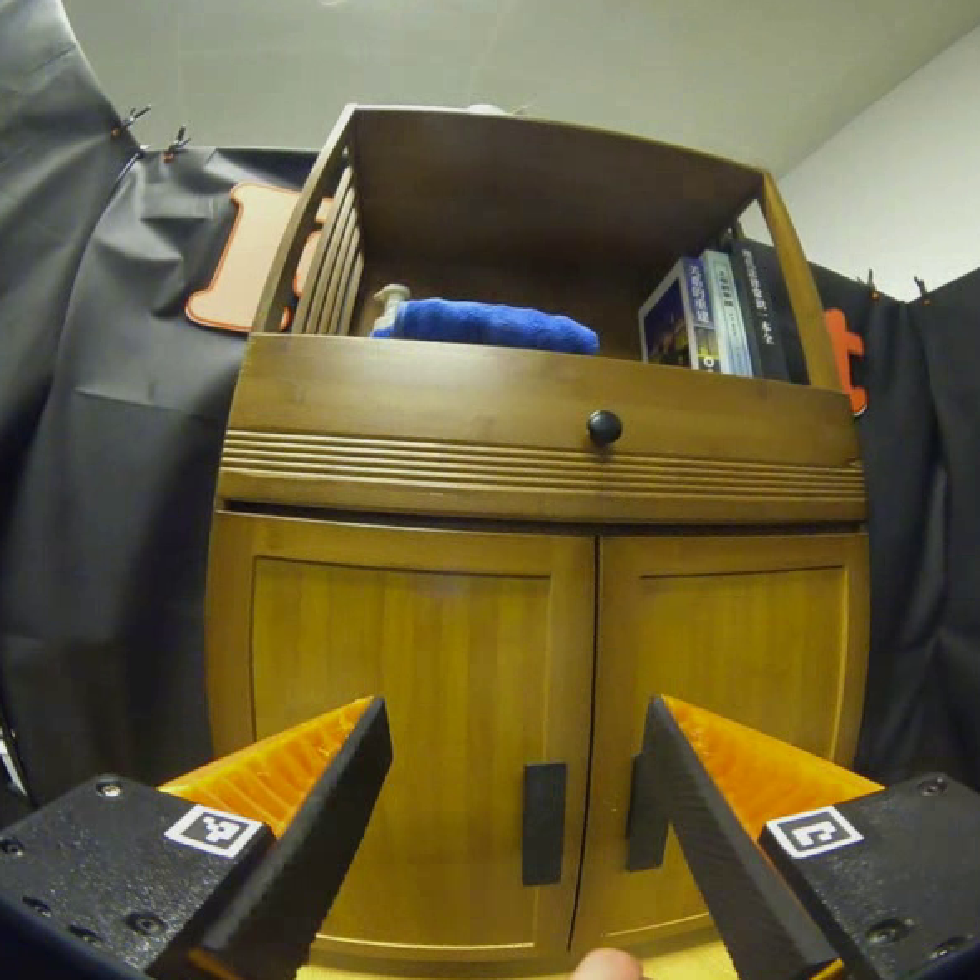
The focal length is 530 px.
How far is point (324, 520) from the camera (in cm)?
32.8
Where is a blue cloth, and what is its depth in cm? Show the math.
Pixel: (445, 321)
Edges: (397, 316), (596, 333)
Span in the image = √((596 − 397)² + (333 − 316)²) = 200 px
Actual span ≈ 16.5 cm
Depth = focal length × actual span / span in the image = 530 × 16.5 / 200 = 43.7 cm
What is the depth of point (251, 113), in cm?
147.6
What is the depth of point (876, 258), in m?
1.433
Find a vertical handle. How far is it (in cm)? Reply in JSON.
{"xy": [542, 773], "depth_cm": 27.8}
